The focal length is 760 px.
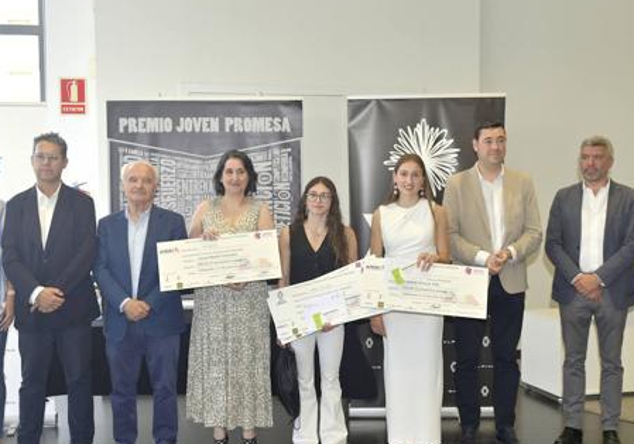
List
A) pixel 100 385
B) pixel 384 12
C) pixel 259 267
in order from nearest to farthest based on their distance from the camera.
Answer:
1. pixel 259 267
2. pixel 100 385
3. pixel 384 12

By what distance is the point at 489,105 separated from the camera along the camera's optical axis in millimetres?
5305

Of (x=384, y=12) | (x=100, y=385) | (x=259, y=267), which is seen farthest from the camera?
(x=384, y=12)

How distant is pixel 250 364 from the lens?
12.4 ft

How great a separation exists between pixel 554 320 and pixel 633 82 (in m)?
2.77

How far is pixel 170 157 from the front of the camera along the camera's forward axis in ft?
17.7

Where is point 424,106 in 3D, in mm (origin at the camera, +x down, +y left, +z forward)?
(-775, -723, 5244)

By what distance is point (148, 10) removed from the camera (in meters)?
5.85

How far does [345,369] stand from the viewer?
3.94 meters

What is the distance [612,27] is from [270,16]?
123 inches

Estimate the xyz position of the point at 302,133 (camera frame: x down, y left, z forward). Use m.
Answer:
(-0.65, 0.11, 5.69)

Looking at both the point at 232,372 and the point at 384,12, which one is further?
the point at 384,12

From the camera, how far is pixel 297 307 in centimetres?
375

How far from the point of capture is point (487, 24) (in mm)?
6742

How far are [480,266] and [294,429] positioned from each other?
1.30m

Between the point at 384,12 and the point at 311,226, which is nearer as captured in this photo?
the point at 311,226

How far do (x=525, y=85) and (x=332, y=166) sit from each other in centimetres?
197

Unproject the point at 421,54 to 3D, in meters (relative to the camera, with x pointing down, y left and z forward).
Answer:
(-1.34, -0.84, 6.25)

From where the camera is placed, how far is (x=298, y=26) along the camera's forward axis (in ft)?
19.9

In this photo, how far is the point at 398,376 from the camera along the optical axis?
394 centimetres

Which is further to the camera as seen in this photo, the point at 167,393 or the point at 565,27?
the point at 565,27

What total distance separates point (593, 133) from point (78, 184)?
4525mm

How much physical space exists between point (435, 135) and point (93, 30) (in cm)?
271
